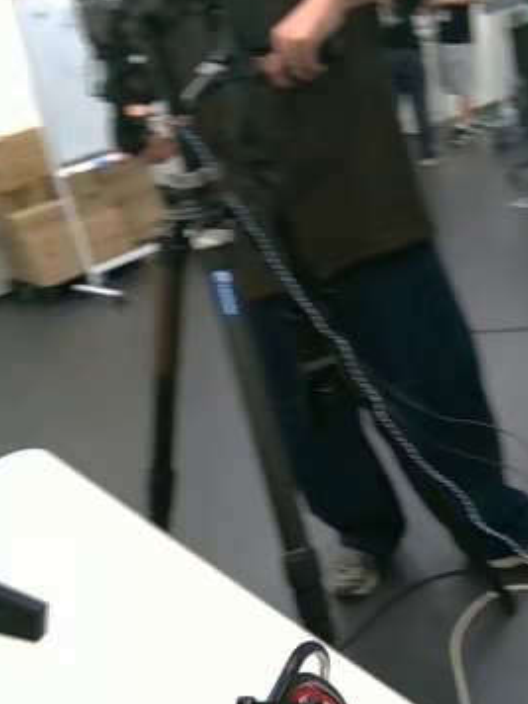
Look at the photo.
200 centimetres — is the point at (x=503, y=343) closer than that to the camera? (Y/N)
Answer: N.
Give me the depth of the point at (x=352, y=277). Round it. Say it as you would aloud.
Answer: One hundred thirty-eight centimetres.
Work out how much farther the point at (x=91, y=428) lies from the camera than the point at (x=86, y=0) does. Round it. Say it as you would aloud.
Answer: Two hundred ten centimetres.
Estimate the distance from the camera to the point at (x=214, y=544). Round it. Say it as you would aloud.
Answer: Two hundred eighteen centimetres.
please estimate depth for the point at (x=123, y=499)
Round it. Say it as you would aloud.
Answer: Two hundred fifty-one centimetres.
